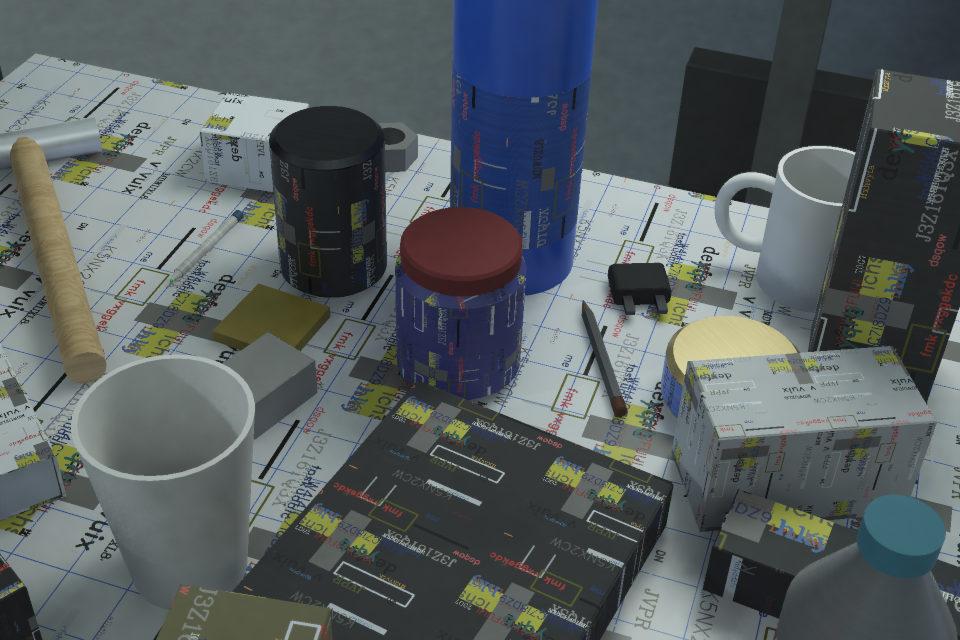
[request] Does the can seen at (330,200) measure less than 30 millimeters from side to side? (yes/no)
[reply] No
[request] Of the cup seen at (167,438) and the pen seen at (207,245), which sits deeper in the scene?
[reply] The pen is the farther one.
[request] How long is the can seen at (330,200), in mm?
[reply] 126 millimeters, roughly.
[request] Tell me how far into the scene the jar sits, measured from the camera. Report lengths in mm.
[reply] The depth is 756 millimeters.
